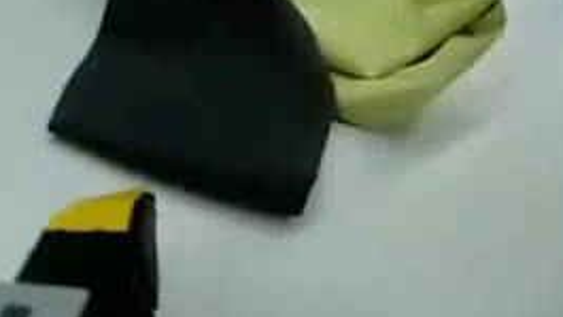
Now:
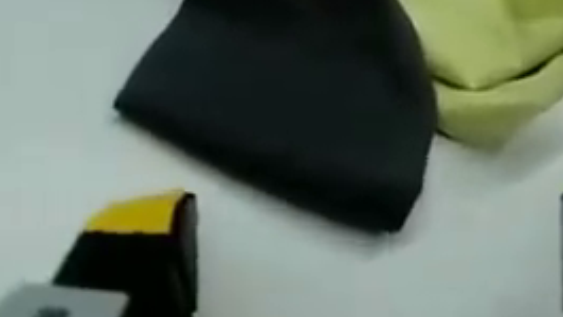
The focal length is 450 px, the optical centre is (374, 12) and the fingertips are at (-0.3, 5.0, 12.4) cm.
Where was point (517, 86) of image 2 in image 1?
[413, 71]
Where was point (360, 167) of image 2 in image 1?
[264, 161]
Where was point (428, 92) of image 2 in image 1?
[325, 85]
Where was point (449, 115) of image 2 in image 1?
[347, 105]
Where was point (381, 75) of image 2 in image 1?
[280, 75]
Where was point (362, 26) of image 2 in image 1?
[260, 33]
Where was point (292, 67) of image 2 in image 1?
[198, 77]
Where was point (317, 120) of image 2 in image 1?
[223, 123]
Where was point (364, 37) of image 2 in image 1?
[262, 42]
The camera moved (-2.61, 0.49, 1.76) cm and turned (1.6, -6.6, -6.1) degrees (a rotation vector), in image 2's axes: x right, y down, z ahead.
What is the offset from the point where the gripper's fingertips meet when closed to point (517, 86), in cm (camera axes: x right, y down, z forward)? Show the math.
Same point in image 1: (413, 71)
Lens distortion: too large to triangulate
Depth ≈ 19.7 cm
Right of the camera ≈ 6.6 cm
Down from the camera ≈ 3.4 cm
Offset = (right, down, depth) - fingertips = (6.6, 3.4, 19.7) - (-0.3, 5.0, 12.4) = (6.9, -1.6, 7.3) cm
Would the fingertips close on that exact spot? no
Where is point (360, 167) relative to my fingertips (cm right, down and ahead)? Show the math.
Same point in image 1: (264, 161)
Lens distortion: too large to triangulate
Depth ≈ 15.3 cm
Right of the camera ≈ -0.5 cm
Down from the camera ≈ 5.5 cm
Offset = (right, down, depth) - fingertips = (-0.5, 5.5, 15.3) - (-0.3, 5.0, 12.4) = (-0.2, 0.5, 2.9) cm
Would the fingertips close on that exact spot? no
